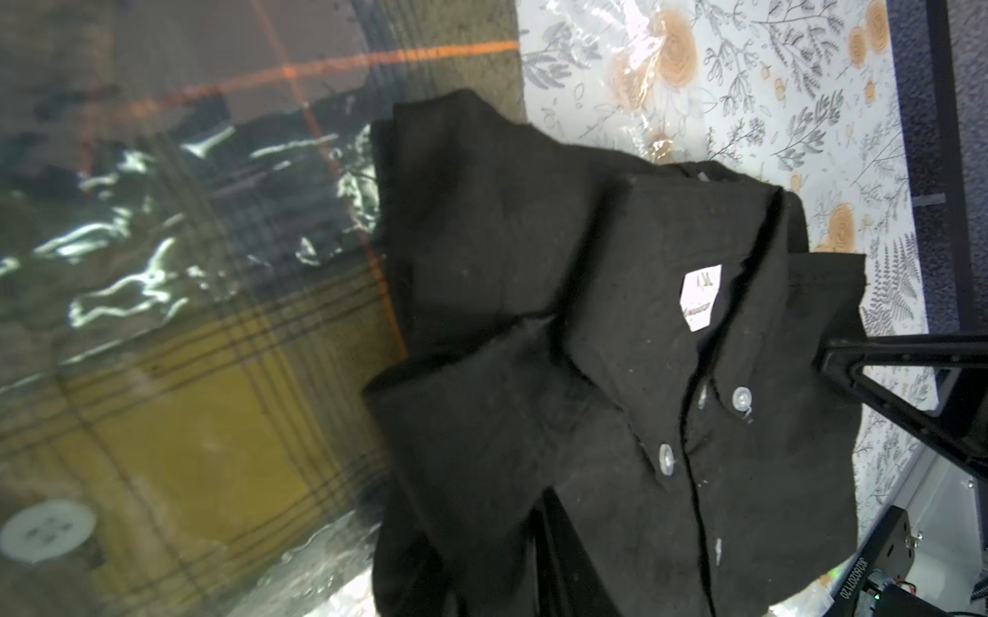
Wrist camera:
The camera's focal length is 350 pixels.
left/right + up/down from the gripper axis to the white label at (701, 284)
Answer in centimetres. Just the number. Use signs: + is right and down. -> 9, -3
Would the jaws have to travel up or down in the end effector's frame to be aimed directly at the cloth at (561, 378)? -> up
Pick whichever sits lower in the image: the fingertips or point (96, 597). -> point (96, 597)
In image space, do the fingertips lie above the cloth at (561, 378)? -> no
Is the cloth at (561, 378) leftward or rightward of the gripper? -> right
